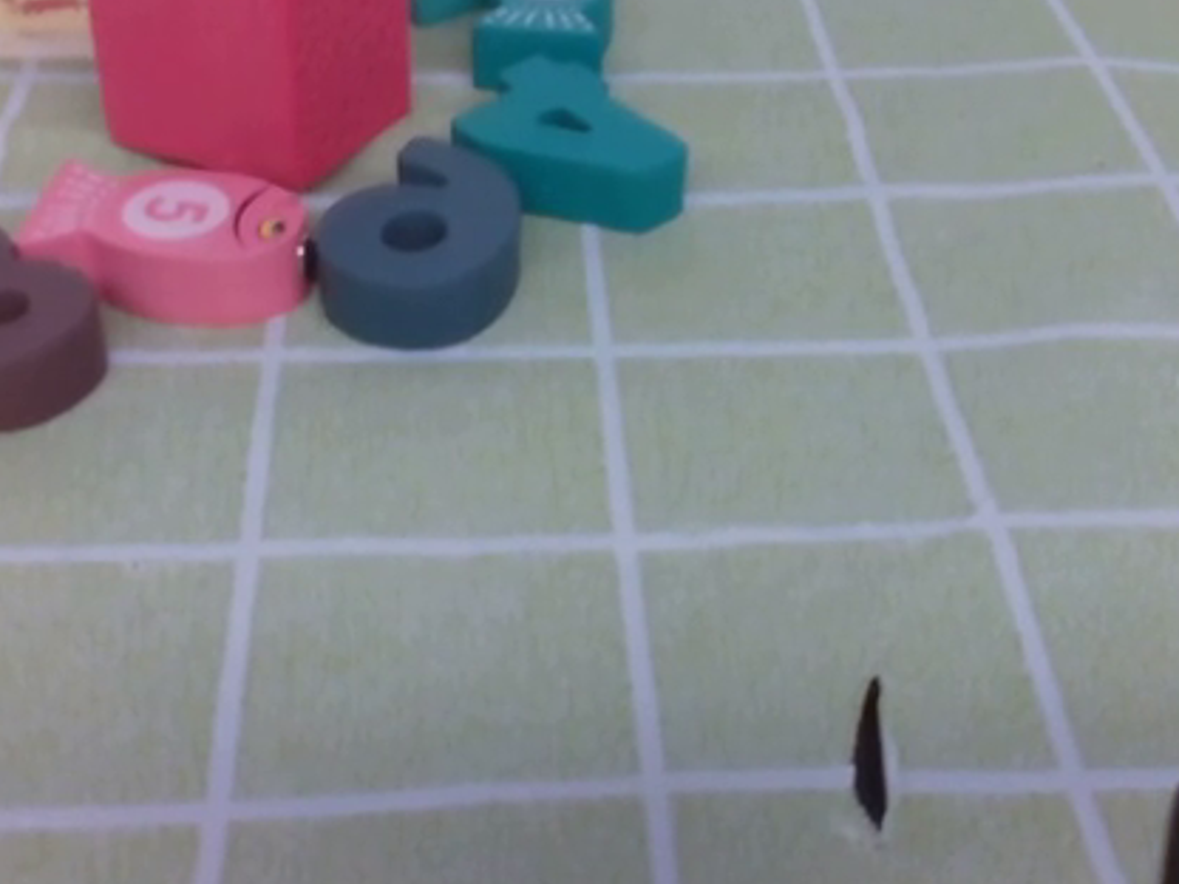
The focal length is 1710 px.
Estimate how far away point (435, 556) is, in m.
0.230
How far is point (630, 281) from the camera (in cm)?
27.8
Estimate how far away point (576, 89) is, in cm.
29.7
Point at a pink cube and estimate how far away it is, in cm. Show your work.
Position in the image: (247, 4)
Endpoints: (92, 34), (409, 34)
Size in the image = 409 - 92 = 317 px
Actual size ≈ 5.2 cm
Distance = focal length * actual size / size in the image = 1710 * 5.2 / 317 = 28.1 cm
